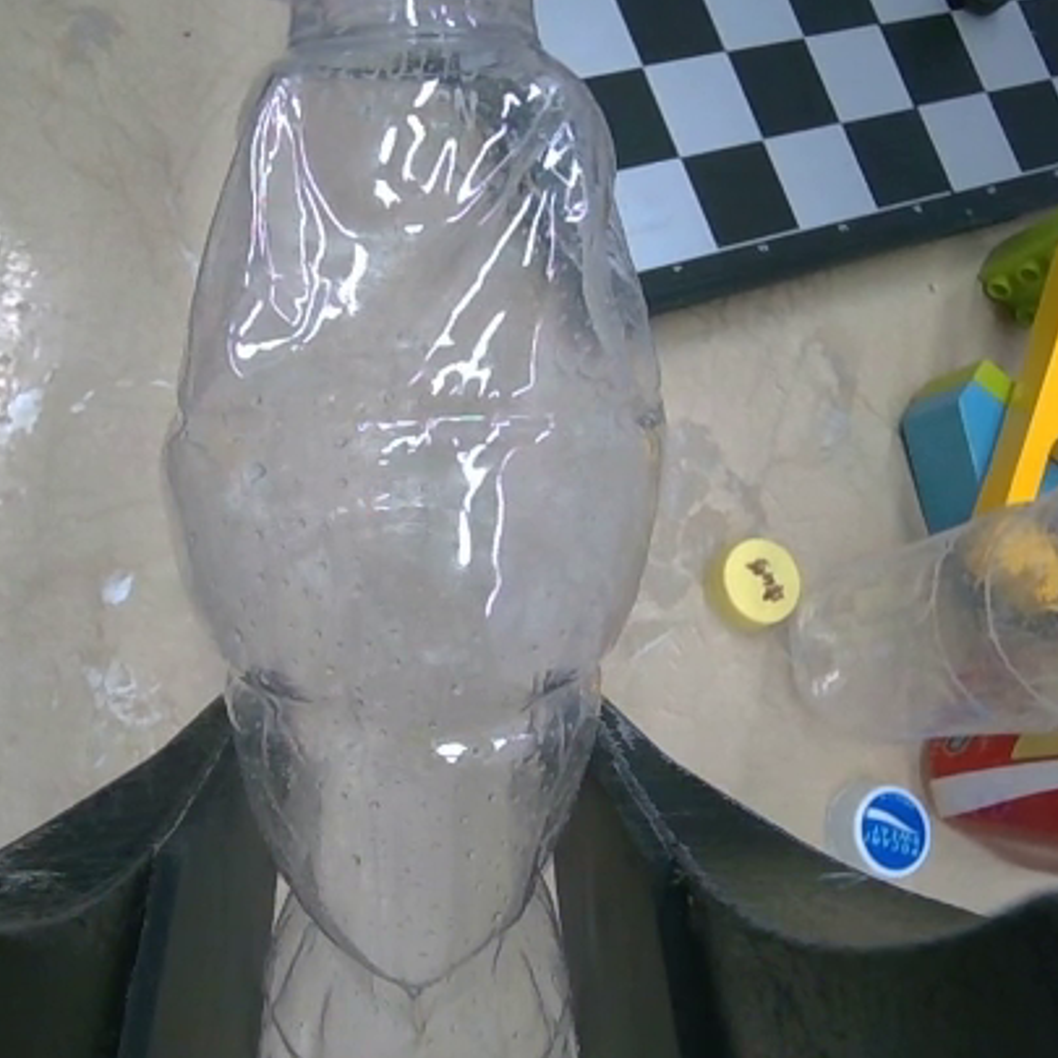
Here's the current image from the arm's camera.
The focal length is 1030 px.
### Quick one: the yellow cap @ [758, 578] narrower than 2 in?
Yes.

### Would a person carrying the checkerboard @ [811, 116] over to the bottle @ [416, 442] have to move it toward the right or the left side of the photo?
Left.

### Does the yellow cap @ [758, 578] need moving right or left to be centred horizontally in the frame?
Left.

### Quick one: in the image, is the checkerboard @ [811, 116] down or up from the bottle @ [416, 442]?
Up.

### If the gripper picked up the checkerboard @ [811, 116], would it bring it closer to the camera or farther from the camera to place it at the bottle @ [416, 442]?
Closer.

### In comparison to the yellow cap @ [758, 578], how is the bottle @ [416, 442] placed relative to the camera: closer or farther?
Closer.

